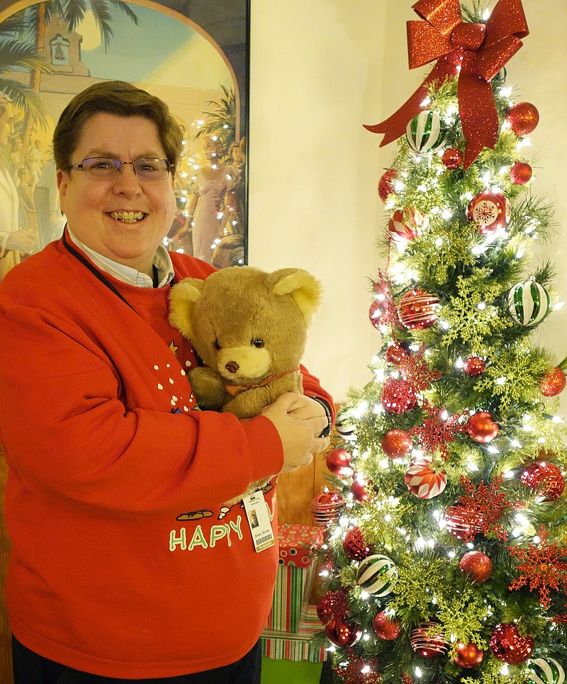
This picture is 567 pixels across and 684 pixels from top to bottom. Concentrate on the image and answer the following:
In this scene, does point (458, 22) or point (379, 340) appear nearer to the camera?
point (458, 22)

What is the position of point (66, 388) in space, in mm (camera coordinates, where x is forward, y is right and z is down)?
(853, -324, 69)

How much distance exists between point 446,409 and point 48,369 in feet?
3.18

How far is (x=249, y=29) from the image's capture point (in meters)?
2.13

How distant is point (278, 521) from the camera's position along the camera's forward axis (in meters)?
2.43

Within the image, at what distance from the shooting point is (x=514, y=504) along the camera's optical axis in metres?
1.40

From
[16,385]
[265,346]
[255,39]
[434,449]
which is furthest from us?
[255,39]

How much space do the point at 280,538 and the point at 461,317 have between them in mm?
1089

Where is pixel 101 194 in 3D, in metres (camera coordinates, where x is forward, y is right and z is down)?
(1.02, -0.33, -0.26)

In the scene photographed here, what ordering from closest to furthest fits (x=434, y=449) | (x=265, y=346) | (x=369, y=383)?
(x=265, y=346) < (x=434, y=449) < (x=369, y=383)

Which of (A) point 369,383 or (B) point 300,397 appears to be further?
(A) point 369,383

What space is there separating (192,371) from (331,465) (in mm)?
782

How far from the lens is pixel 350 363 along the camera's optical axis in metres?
2.62

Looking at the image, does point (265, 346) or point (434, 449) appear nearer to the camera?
point (265, 346)

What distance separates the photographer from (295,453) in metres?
1.02

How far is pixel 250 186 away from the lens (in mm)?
2303

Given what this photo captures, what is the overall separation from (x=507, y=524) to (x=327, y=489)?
2.12ft

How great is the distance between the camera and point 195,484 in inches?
35.2

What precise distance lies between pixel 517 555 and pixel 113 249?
1170mm

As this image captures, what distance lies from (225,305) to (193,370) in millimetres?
144

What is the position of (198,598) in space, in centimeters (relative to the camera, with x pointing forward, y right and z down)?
(103, -15, 46)

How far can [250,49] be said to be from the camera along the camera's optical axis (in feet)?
7.20

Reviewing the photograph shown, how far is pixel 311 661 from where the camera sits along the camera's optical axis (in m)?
1.97
